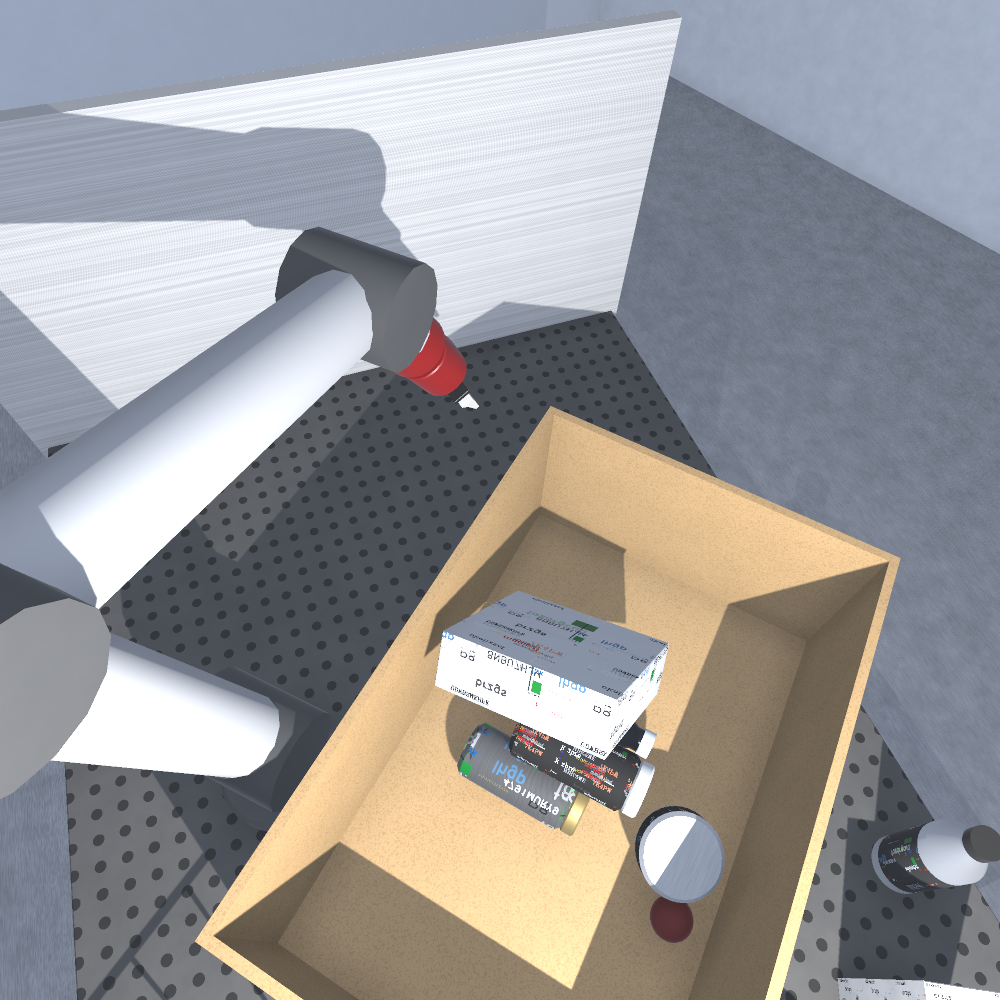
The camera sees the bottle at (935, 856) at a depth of 688 mm.
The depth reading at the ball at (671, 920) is 717 mm.
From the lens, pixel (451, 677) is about 714 mm away.
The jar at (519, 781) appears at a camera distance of 765 mm.
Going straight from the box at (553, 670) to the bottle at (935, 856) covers 406 mm.
